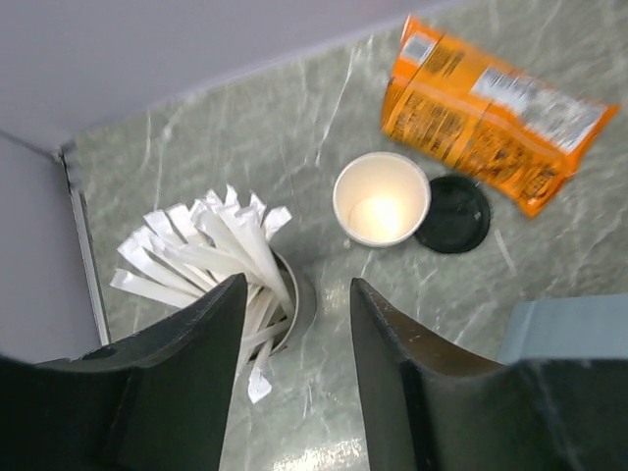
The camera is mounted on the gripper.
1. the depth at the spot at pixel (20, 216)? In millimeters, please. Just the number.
461
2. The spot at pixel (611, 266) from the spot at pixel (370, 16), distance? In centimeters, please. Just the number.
43.9
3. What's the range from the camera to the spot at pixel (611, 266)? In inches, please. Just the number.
17.7
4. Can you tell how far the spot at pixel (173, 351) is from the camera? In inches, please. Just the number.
3.0
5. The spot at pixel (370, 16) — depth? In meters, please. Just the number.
0.516
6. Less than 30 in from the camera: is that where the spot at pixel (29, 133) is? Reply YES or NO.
YES.
